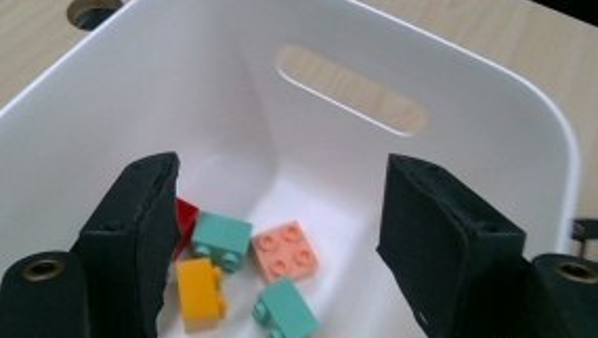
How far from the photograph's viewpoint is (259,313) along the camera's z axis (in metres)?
0.244

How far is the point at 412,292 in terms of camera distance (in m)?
0.094

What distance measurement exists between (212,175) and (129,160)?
0.248ft

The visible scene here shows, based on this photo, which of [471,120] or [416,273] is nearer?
[416,273]

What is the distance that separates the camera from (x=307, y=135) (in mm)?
280

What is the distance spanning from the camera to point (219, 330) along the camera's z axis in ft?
0.851

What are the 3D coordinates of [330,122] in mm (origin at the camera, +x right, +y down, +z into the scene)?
(17, -26, 262)

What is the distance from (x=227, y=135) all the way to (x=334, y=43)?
0.111m

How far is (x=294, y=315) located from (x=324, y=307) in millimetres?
42

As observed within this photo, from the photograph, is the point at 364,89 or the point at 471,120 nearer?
the point at 471,120

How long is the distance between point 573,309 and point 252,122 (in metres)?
0.242

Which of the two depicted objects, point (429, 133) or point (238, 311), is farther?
point (238, 311)

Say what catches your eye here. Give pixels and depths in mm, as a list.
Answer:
- pink brick [284, 252]: 270 mm
- bin floor [385, 334]: 271 mm
- yellow-orange brick [202, 290]: 236 mm

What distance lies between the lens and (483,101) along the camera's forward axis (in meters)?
0.205

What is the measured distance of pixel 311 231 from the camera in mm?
300

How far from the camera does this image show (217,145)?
305 millimetres

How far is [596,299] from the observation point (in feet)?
0.222

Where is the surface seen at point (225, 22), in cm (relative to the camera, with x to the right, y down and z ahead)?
(-3.8, -7.5, 23.1)
